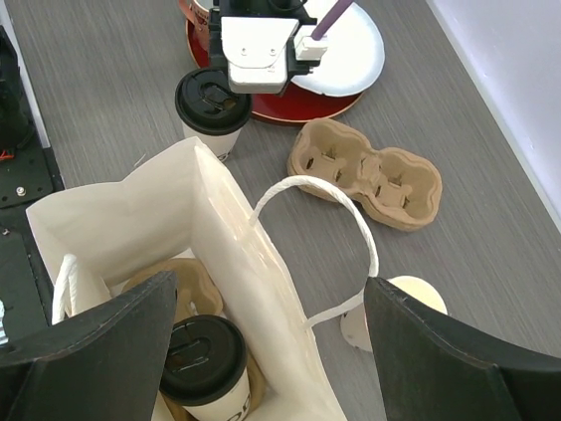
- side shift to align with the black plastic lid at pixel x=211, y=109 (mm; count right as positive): -71
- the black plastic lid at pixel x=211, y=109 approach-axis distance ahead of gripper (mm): 306
